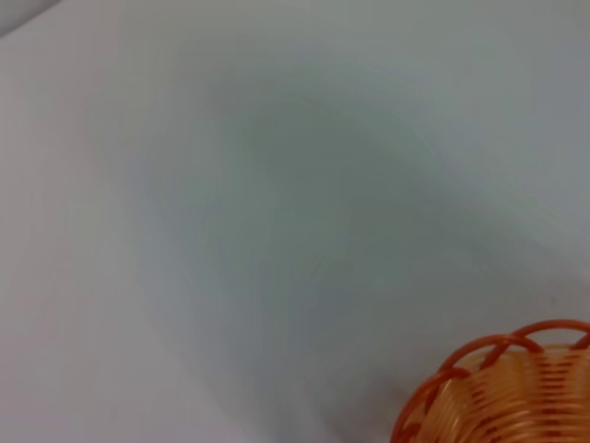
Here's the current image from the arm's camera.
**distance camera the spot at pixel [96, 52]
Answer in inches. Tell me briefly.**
The depth of the spot at pixel [96, 52] is 11.0 in.

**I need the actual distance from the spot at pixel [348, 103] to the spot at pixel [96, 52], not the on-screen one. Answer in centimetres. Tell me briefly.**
Straight-line distance, the spot at pixel [348, 103] to the spot at pixel [96, 52]: 12.7 cm.

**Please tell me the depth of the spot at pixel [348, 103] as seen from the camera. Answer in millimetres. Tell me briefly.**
The spot at pixel [348, 103] has a depth from the camera of 277 mm.

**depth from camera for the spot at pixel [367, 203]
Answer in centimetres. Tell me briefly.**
The spot at pixel [367, 203] sits 25.3 cm from the camera.

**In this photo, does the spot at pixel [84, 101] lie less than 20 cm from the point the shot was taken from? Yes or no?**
No

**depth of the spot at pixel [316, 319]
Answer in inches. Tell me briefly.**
Looking through the camera, the spot at pixel [316, 319] is about 9.0 in away.

